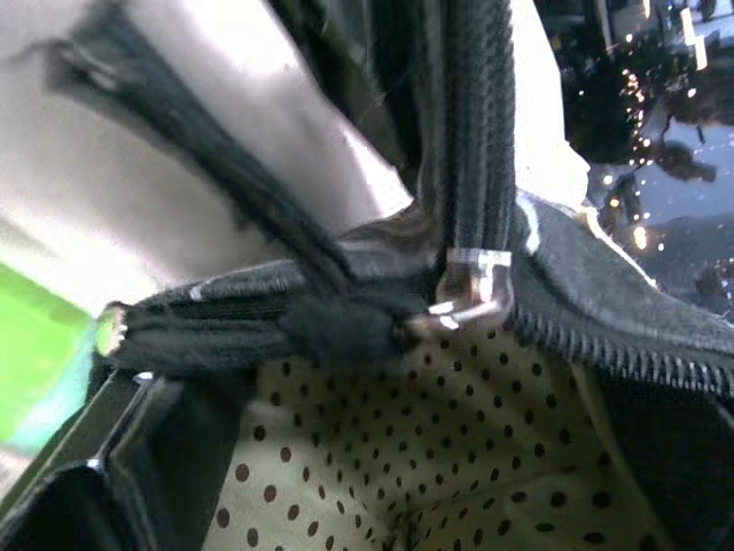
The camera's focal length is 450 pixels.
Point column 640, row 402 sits 6.3 centimetres from the camera.
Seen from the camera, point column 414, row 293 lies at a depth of 5.8 centimetres.
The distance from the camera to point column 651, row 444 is 6.3 centimetres.
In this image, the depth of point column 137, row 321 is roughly 6.2 centimetres.
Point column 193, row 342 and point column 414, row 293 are 3.1 centimetres apart.
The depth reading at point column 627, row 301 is 6.0 centimetres.
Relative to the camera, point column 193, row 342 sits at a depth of 6.2 centimetres.
